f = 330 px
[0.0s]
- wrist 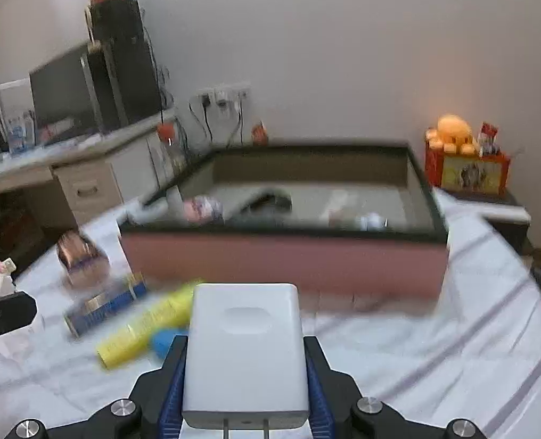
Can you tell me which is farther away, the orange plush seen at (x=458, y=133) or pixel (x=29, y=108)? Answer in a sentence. Between the orange plush seen at (x=458, y=133) and pixel (x=29, y=108), the one lying at greater depth is pixel (x=29, y=108).
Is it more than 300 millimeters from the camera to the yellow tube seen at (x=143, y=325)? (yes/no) No.
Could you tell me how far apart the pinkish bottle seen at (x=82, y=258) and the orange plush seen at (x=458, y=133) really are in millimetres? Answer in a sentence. The straight-line distance between the pinkish bottle seen at (x=82, y=258) and the orange plush seen at (x=458, y=133) is 1170 millimeters.
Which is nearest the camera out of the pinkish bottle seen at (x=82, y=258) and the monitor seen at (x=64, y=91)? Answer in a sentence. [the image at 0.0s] Looking at the pinkish bottle seen at (x=82, y=258) and the monitor seen at (x=64, y=91), the camera sits closer to the pinkish bottle.
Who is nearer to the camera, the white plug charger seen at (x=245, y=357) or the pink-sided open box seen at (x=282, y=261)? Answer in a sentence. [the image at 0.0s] Comparing the white plug charger seen at (x=245, y=357) and the pink-sided open box seen at (x=282, y=261), the smaller distance from the camera belongs to the white plug charger.
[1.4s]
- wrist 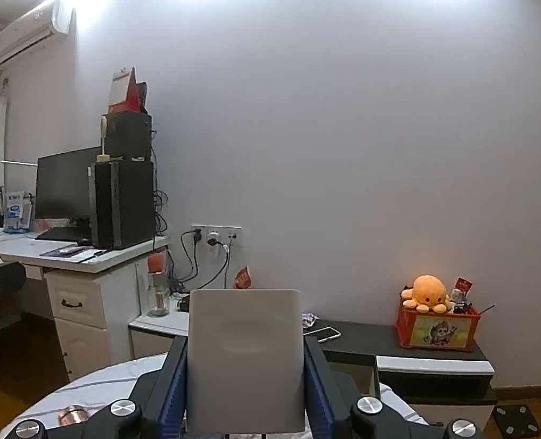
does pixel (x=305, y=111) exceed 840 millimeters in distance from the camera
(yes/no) Yes.
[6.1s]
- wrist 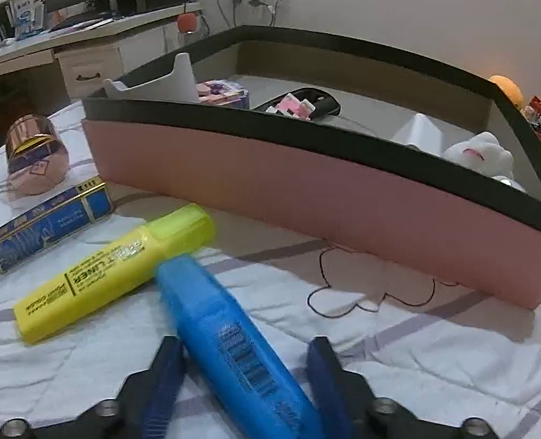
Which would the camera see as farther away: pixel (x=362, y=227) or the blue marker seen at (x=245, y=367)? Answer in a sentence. Depth comparison of pixel (x=362, y=227) and the blue marker seen at (x=245, y=367): the farther is pixel (x=362, y=227).
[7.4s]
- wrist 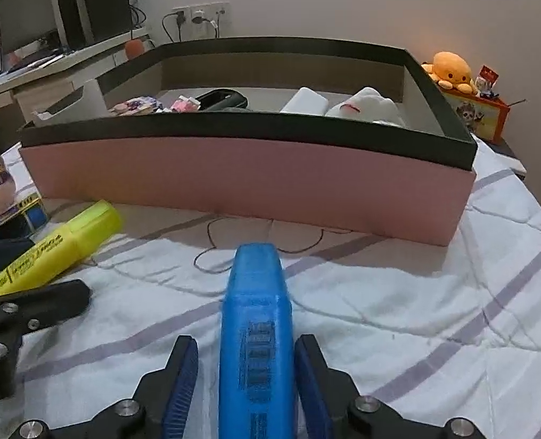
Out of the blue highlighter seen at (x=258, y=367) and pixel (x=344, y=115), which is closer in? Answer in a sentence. When the blue highlighter seen at (x=258, y=367) and pixel (x=344, y=115) are compared by distance to the camera, the closer is the blue highlighter seen at (x=258, y=367).
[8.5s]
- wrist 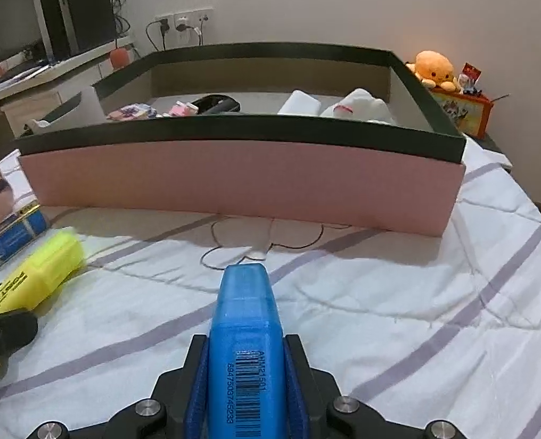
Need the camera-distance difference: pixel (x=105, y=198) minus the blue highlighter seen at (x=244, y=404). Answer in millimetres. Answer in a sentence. Pixel (x=105, y=198) sits deeper in the scene than the blue highlighter seen at (x=244, y=404), by 104 millimeters.
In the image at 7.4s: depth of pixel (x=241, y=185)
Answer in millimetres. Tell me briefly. The depth at pixel (x=241, y=185) is 163 millimeters.
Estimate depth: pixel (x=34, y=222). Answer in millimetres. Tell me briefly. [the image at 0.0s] Pixel (x=34, y=222) has a depth from the camera of 2026 millimeters.
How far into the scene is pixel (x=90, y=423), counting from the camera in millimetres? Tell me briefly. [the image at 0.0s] The z-distance from the camera to pixel (x=90, y=423) is 58 millimeters.
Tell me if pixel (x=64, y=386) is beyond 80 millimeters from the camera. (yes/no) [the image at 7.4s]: Yes.
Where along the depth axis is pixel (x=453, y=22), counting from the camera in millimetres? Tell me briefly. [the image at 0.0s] The image puts pixel (x=453, y=22) at a depth of 975 millimeters.
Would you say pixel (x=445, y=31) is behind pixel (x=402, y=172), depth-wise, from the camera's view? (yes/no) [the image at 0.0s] Yes.
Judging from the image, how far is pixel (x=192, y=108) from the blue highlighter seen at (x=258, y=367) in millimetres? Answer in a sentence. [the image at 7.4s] The direct distance between pixel (x=192, y=108) and the blue highlighter seen at (x=258, y=367) works out to 158 millimeters.
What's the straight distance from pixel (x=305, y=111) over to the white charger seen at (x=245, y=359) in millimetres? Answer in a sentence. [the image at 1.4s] A string stretched from pixel (x=305, y=111) to the white charger seen at (x=245, y=359) would measure 1352 millimeters.
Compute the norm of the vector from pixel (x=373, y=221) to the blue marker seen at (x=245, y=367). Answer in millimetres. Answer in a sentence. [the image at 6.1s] From pixel (x=373, y=221) to the blue marker seen at (x=245, y=367) it is 84 millimeters.
